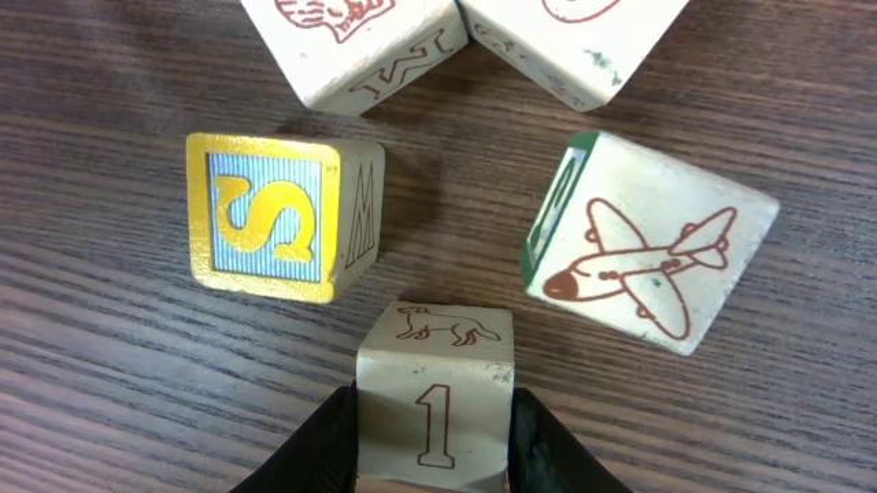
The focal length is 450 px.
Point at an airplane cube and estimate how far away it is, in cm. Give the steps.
Position in the image: (650, 230)
Endpoints: (612, 326), (677, 161)
Size in the image = √((677 − 612)² + (326 − 161)²) = 177 px
Physical size ≈ 2.9 cm
Distance from the camera = focal length × physical size / size in the image = 450 × 2.9 / 177 = 7.4 cm
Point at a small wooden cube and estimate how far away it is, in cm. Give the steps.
Position in the image: (436, 349)
Endpoints: (358, 390), (510, 402)
Size in the image = √((510 − 358)² + (402 − 390)²) = 152 px
Physical size ≈ 3.0 cm
Distance from the camera = focal length × physical size / size in the image = 450 × 3.0 / 152 = 8.9 cm
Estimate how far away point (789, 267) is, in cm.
9.7
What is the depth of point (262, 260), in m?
0.083
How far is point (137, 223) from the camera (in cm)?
12.1
